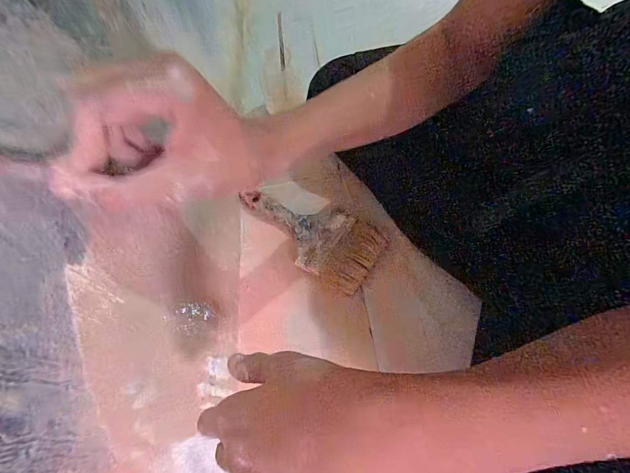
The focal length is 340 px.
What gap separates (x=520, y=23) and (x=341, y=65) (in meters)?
0.218

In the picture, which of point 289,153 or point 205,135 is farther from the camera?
point 289,153

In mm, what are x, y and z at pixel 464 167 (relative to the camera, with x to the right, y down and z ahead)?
(174, -81, 395)

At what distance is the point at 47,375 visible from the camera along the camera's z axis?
16.0 cm

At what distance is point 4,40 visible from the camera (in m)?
0.160

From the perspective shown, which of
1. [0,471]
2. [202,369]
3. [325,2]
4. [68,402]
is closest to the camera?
[0,471]

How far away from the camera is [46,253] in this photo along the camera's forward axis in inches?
6.57

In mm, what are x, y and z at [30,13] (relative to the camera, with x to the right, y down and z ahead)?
(-148, -116, 177)

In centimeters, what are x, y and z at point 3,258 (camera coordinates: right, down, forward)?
(-13.3, 0.9, 14.5)

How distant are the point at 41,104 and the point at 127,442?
0.645 ft

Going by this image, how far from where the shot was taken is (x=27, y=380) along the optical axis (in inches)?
5.91

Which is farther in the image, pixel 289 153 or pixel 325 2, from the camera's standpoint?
pixel 325 2

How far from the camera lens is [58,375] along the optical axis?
6.55 inches

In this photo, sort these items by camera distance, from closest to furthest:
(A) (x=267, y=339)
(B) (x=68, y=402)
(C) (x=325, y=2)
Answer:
1. (B) (x=68, y=402)
2. (A) (x=267, y=339)
3. (C) (x=325, y=2)

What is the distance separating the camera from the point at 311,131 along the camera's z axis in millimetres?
258

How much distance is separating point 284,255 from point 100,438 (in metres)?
0.306

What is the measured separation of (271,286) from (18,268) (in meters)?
0.319

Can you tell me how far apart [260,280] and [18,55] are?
13.19 inches

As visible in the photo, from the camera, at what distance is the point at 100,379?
193 mm

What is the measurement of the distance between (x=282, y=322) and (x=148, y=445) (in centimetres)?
22.6

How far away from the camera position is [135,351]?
0.227 meters

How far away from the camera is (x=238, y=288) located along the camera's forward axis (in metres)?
0.450

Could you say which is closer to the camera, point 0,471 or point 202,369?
point 0,471
